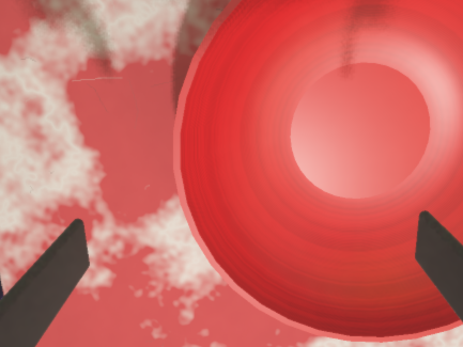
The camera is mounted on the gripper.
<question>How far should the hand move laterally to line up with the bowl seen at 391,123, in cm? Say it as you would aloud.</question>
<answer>Eight centimetres right</answer>
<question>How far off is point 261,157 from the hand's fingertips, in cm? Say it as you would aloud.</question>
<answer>Eleven centimetres</answer>
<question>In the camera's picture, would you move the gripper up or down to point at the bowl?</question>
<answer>Up</answer>
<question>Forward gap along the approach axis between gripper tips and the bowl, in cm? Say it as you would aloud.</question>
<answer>Eleven centimetres</answer>
